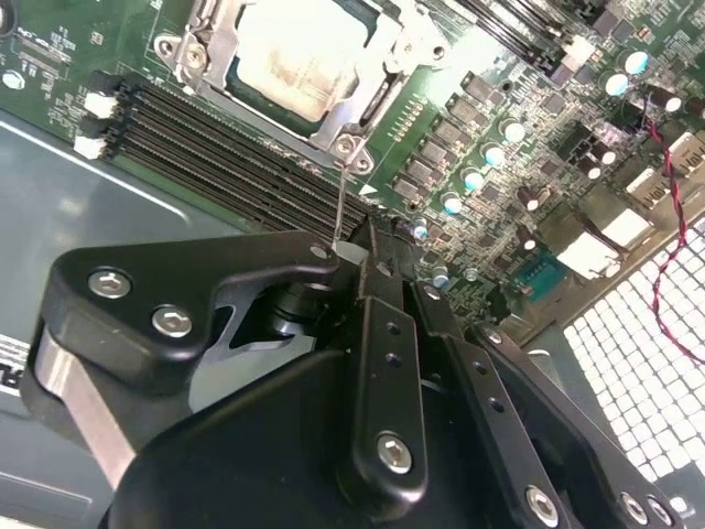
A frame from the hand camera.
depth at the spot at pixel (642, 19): 16 centimetres.
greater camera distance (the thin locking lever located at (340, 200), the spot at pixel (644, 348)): The thin locking lever located at (340, 200).
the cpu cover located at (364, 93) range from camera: 18 centimetres.
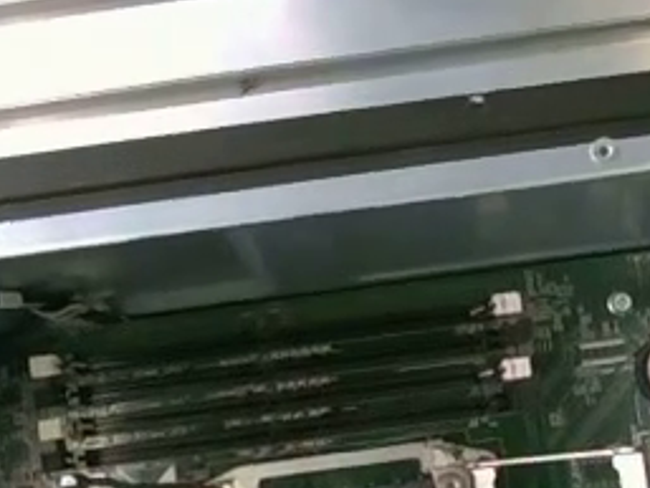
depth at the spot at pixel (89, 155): 19 centimetres.
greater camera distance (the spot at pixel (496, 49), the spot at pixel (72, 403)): The spot at pixel (496, 49).
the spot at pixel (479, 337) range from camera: 32 centimetres.
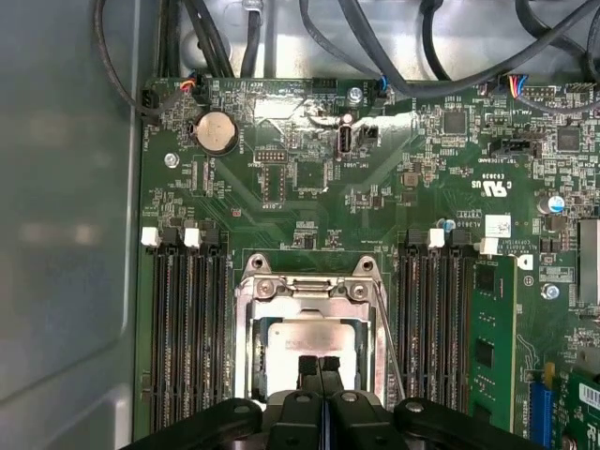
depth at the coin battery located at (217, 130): 19 centimetres.
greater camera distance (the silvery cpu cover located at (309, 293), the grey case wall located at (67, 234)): The silvery cpu cover.
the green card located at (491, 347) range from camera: 16 centimetres.
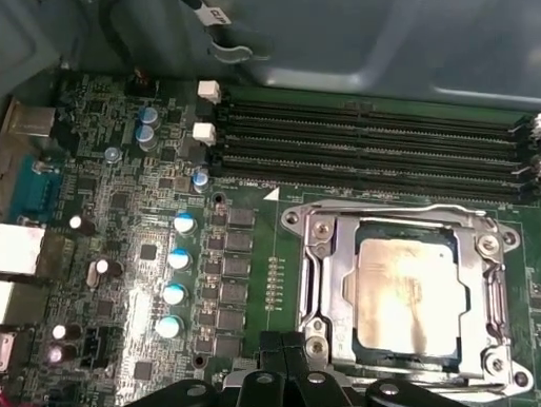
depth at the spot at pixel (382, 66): 18 centimetres.
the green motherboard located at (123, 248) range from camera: 17 centimetres.
